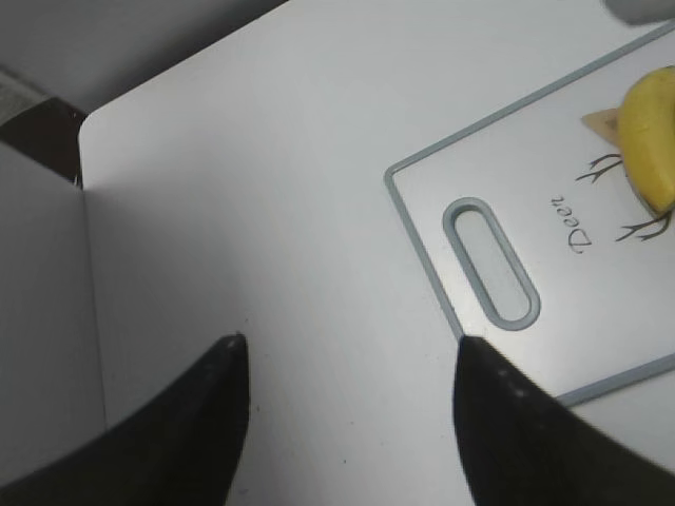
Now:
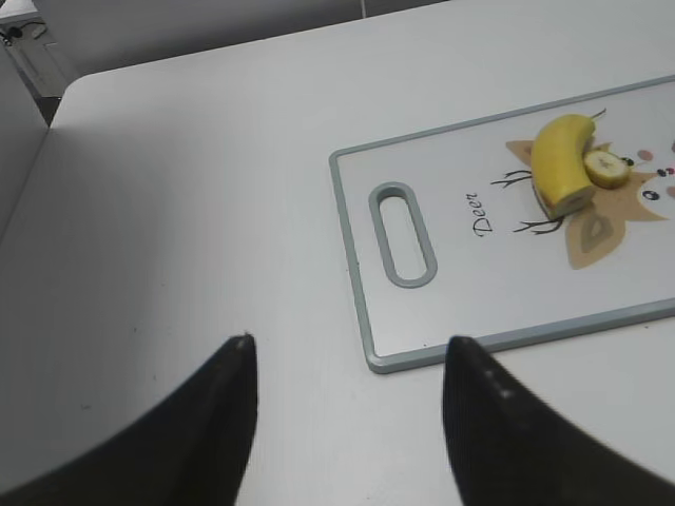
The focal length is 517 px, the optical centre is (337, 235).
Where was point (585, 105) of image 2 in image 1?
[669, 41]
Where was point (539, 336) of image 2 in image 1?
[667, 366]
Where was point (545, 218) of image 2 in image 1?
[650, 217]
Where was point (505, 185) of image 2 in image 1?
[593, 178]
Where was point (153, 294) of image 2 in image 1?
[259, 373]
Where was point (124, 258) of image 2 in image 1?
[217, 337]
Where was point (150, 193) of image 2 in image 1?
[213, 255]
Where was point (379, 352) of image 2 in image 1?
hidden
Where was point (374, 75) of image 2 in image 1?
[403, 44]
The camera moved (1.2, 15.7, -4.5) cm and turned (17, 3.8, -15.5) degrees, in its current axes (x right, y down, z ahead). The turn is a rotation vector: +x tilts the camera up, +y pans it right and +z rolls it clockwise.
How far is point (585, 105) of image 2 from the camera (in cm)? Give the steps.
Match in image 1: (669, 41)
Lens distortion: small
With the camera's turn undone = (669, 41) rotated by (-17, -3.8, 15.5) degrees = (628, 287)
Disparity in y = 287 − 105 = 182 px
Pixels from centre = 287 − 235 = 52 px
Depth = (focal length × move down − pixels from centre × move ahead) / disparity = (517 × 15.7 − 52 × (-4.5)) / 182 = (8116.9 − (-234)) / 182 = 8350.9 / 182 = 45.9 cm
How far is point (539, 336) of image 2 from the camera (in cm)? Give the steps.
Match in image 1: (667, 366)
Lens distortion: small
With the camera's turn undone = (667, 366) rotated by (-17, -3.8, 15.5) degrees = (594, 632)
Disparity in y = 632 − 336 = 296 px
Pixels from centre = 632 − 235 = 397 px
Depth = (focal length × move down − pixels from centre × move ahead) / disparity = (517 × 15.7 − 397 × (-4.5)) / 296 = (8116.9 − (-1786.5)) / 296 = 9903.4 / 296 = 33.5 cm
